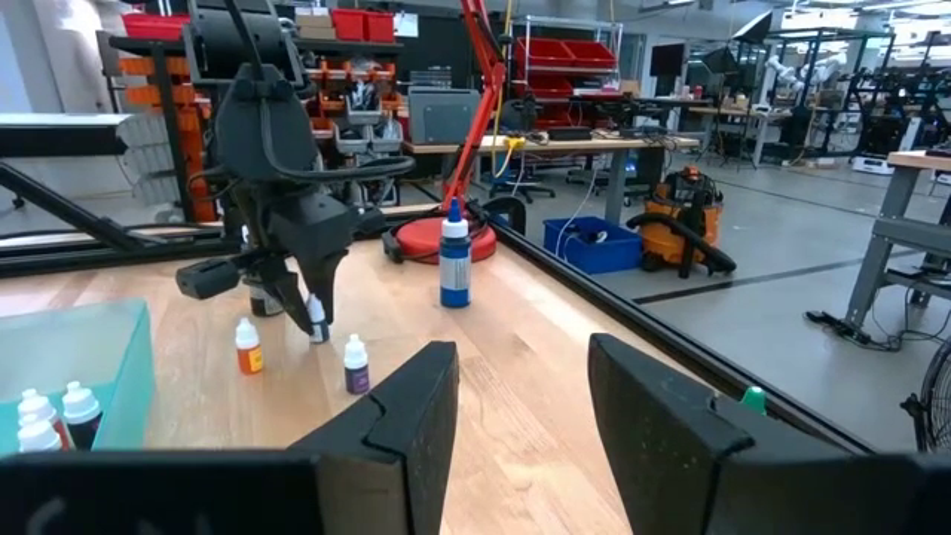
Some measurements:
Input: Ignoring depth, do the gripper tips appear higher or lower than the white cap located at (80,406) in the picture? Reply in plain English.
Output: The gripper tips are higher in the picture.
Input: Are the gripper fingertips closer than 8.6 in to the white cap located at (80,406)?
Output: nope
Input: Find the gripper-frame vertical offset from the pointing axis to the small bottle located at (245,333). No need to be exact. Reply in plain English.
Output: The gripper should go 5 in down.
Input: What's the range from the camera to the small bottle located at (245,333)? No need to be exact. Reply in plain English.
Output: 16 in.
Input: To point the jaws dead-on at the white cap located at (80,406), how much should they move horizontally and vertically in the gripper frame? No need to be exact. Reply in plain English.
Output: You'd move 10 in left and 5 in down.
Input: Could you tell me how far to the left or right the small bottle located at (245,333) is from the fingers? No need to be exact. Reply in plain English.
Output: Around 8 in left.
